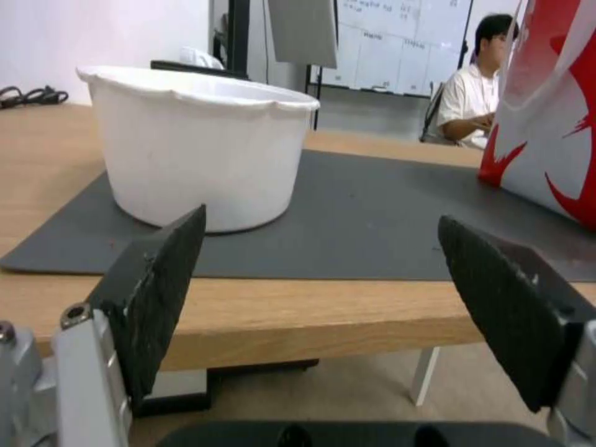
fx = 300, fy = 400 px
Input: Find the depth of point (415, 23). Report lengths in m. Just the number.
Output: 2.91
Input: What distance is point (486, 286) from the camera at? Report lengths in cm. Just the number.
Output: 10
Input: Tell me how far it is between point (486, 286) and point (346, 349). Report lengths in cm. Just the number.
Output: 15
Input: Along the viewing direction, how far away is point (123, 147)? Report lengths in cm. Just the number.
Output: 25
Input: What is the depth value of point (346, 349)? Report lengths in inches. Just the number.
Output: 9
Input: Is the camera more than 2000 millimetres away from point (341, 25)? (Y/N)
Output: Y
